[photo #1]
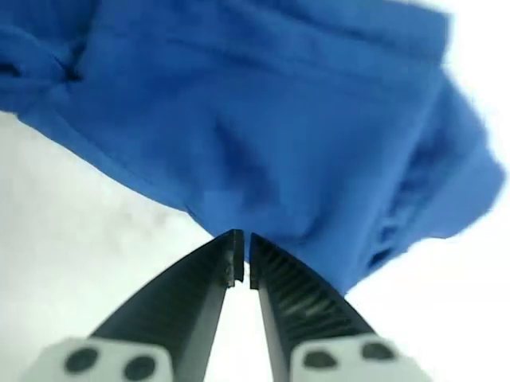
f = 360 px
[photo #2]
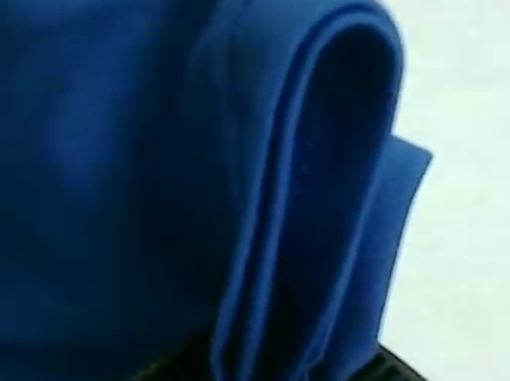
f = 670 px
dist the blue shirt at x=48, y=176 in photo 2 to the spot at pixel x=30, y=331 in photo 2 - 3.6 centimetres.
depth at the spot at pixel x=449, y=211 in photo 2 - 17.7 centimetres.
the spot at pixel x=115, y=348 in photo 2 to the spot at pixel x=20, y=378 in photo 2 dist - 2.2 centimetres.
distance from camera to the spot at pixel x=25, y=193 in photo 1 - 15.3 centimetres.
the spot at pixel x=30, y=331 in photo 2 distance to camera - 15.3 centimetres.
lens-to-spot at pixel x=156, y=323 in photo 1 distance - 8.6 centimetres.
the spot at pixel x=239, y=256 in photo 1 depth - 12.8 centimetres.
